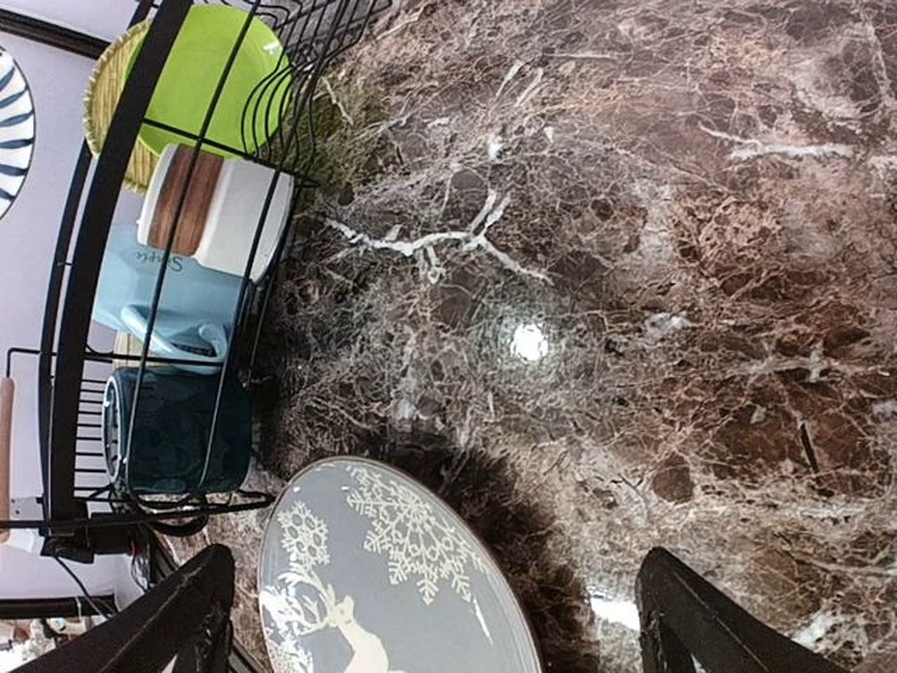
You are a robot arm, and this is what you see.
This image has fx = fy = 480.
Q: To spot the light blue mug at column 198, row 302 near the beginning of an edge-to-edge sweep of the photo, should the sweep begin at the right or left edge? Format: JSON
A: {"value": "left"}
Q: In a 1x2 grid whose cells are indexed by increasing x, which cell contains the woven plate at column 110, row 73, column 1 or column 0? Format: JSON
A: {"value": "column 0"}
